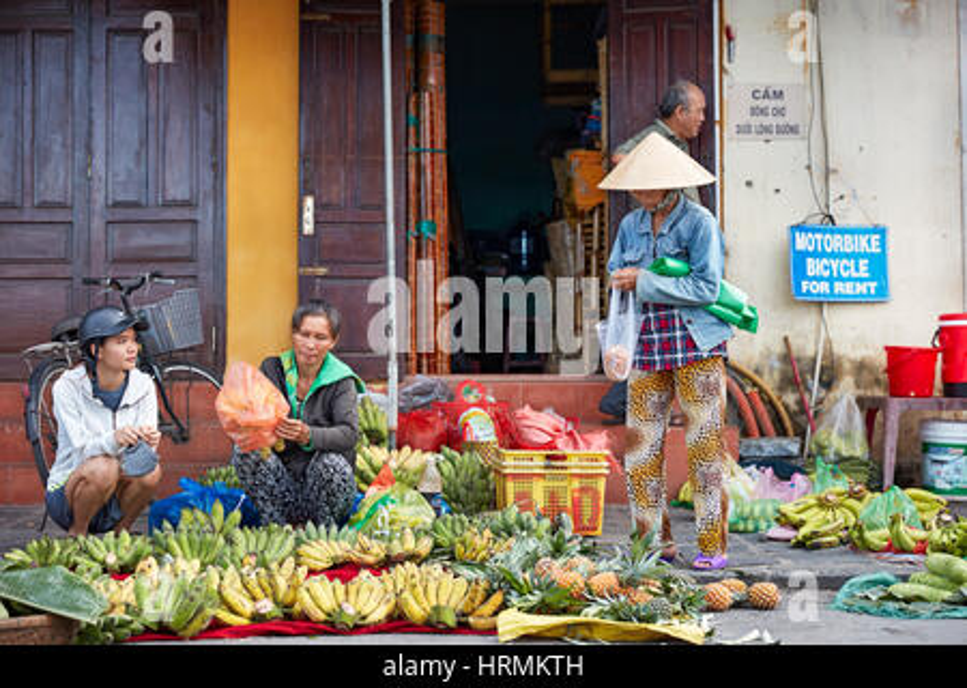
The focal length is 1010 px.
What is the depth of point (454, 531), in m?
4.764
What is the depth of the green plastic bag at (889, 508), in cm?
550.0
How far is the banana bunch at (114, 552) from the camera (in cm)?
430.9
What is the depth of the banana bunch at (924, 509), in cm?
584.0
